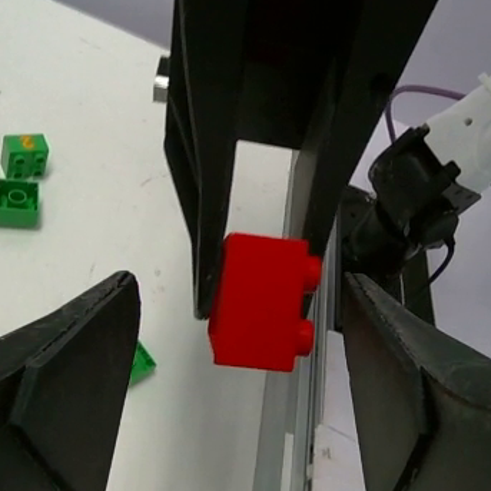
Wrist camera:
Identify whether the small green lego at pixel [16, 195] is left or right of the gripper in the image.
Left
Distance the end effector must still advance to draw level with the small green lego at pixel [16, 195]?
20.9 centimeters
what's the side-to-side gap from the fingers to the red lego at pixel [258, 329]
Right 0.5 centimeters
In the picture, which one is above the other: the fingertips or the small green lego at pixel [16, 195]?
The small green lego at pixel [16, 195]
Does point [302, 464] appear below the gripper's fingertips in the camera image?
Yes
